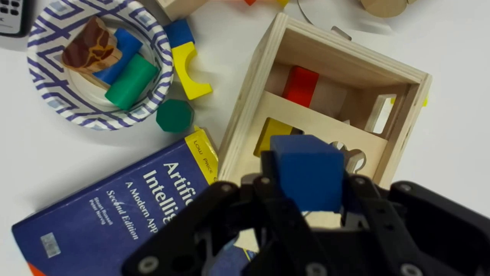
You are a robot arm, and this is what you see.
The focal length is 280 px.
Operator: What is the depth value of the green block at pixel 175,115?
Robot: ~30.6 centimeters
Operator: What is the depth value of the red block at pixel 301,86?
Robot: ~31.2 centimeters
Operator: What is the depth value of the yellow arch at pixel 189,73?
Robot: ~34.0 centimeters
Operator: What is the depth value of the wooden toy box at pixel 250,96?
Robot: ~21.2 centimeters
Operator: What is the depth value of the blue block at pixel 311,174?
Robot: ~13.5 centimeters
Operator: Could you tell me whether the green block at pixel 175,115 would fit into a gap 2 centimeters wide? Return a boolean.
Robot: false
